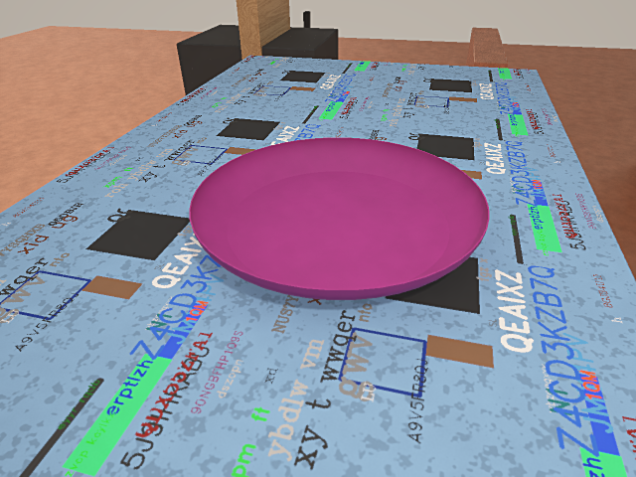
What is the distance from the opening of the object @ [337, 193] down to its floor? around 2.6 cm
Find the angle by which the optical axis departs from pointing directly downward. around 55°
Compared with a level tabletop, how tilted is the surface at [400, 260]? around 0°
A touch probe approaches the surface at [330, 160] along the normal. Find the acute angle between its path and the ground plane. around 56°
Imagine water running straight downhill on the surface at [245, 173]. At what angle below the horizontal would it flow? around 43°
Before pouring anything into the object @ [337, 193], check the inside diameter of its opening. around 23.4 cm
